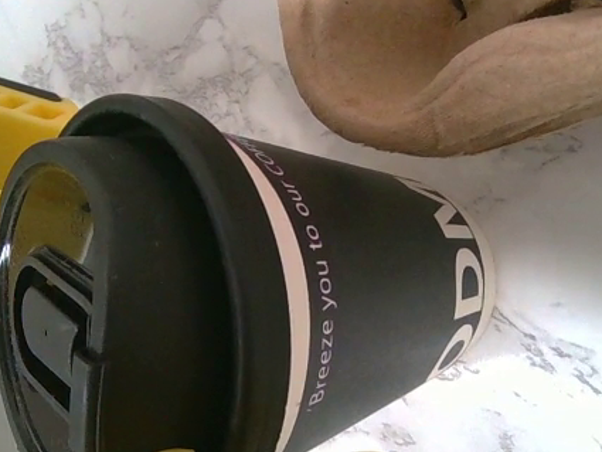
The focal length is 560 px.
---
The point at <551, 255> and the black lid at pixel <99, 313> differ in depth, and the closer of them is the black lid at pixel <99, 313>.
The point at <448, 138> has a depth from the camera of 11.6 centimeters.
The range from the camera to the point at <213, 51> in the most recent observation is 26.5 centimeters.
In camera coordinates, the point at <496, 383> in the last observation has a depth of 16.8 centimeters.
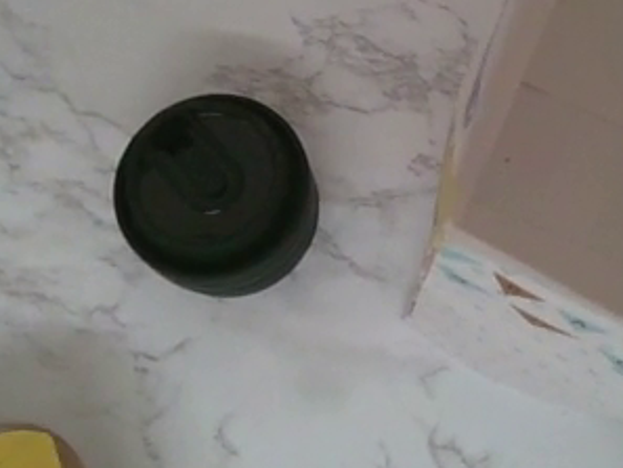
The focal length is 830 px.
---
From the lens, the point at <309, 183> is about 37.5 centimeters away.
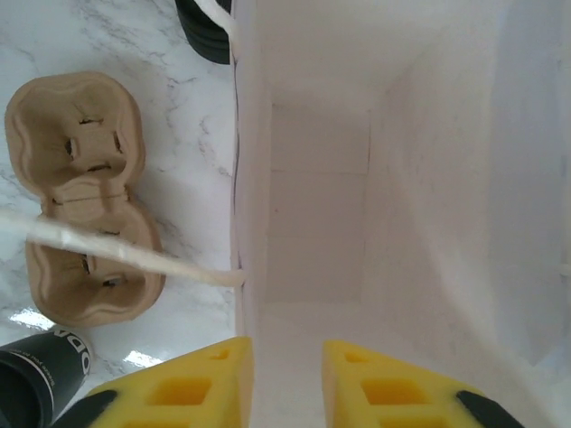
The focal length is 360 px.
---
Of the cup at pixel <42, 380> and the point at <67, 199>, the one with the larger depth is the point at <67, 199>.
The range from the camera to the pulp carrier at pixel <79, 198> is 29.7 centimeters.
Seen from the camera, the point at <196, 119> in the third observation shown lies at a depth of 36.6 centimeters.
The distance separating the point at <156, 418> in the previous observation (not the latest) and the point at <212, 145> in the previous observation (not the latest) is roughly 13.8 centimeters.
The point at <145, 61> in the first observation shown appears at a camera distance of 30.7 centimeters.
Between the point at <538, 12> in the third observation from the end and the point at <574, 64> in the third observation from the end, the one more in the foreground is the point at <574, 64> in the third observation from the end.
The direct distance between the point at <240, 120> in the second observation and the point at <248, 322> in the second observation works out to 10.5 centimeters.
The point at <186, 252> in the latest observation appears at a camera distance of 36.1 centimeters.
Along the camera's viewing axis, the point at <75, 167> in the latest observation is 33.6 centimeters out.
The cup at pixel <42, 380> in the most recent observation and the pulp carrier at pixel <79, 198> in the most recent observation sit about 14.0 centimeters from each other.
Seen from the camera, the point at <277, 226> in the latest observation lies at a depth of 36.8 centimeters.
